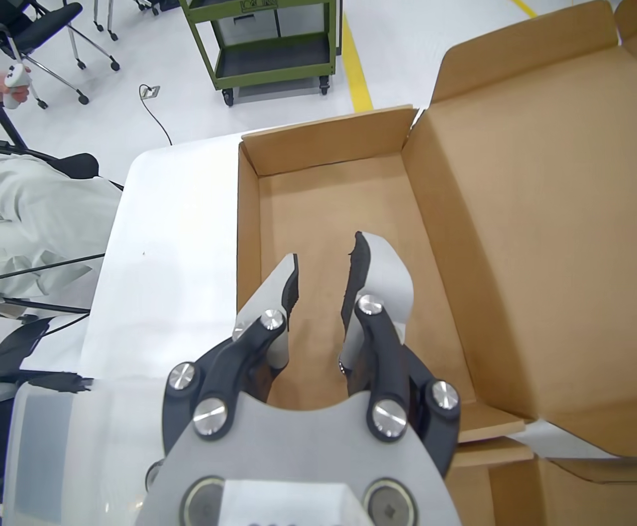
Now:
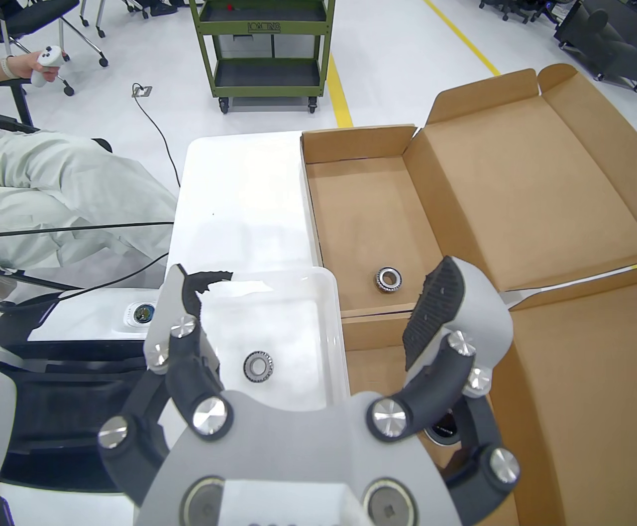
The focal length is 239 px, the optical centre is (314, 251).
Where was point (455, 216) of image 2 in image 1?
[473, 263]
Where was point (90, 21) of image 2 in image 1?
[103, 25]
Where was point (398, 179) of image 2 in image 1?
[392, 190]
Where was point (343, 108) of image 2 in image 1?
[360, 85]
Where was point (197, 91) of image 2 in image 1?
[204, 85]
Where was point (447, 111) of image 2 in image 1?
[464, 79]
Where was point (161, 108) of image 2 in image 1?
[168, 108]
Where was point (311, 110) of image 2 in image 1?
[323, 92]
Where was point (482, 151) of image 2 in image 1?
[529, 143]
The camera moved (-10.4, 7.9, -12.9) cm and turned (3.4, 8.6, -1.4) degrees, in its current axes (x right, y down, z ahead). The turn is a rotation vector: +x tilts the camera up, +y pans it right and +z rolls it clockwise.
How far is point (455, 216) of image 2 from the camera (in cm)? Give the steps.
In image 1: (473, 263)
Lens distortion: small
Corrected for the turn = (473, 263) rotated by (-3.4, -8.6, 1.4) degrees = (426, 279)
Disparity in y = 279 - 216 = 63 px
Pixels from centre = 279 - 251 = 28 px
Depth = (focal length × move down - pixels from centre × move ahead) / disparity = (239 × 7.9 - 28 × (-12.9)) / 63 = (1888.1 - (-361.2)) / 63 = 2249.3 / 63 = 35.7 cm
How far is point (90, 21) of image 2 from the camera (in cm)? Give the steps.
In image 1: (103, 25)
Lens distortion: too large to triangulate
Depth ≈ 178.3 cm
